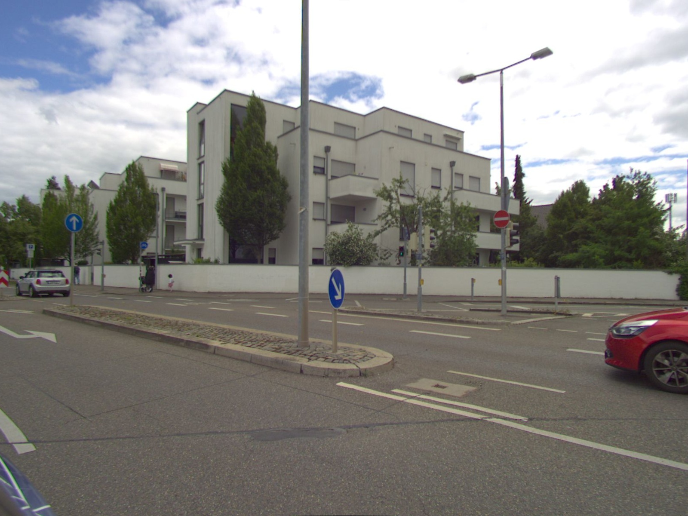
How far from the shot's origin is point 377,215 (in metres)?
27.3

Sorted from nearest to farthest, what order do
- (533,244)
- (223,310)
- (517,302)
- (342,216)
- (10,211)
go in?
(223,310)
(517,302)
(342,216)
(533,244)
(10,211)

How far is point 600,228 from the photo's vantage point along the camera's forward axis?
29052mm

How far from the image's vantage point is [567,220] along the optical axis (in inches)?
1302

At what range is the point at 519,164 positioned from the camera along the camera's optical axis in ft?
166

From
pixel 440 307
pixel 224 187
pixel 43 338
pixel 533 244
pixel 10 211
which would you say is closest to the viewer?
pixel 43 338

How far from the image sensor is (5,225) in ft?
151

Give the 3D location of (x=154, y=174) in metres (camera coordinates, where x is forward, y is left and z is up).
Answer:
(44.07, 19.45, 8.27)

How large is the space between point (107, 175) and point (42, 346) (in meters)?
50.5

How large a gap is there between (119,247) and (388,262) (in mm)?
22801

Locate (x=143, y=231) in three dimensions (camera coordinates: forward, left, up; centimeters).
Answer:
(3727, 1738, 224)

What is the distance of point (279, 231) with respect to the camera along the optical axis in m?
26.0

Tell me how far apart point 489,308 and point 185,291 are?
17.1 meters

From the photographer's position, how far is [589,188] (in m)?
34.4

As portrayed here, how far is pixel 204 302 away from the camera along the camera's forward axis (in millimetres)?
19546

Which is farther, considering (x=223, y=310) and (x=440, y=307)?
(x=440, y=307)

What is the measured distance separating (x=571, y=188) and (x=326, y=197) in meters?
20.8

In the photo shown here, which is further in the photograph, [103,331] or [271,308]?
[271,308]

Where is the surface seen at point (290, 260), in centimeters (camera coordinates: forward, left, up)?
(2727, 340, -18)

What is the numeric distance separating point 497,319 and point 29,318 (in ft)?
44.2

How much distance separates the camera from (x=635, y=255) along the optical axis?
78.1 ft

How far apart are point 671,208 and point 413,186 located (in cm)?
1561

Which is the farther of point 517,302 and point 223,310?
point 517,302
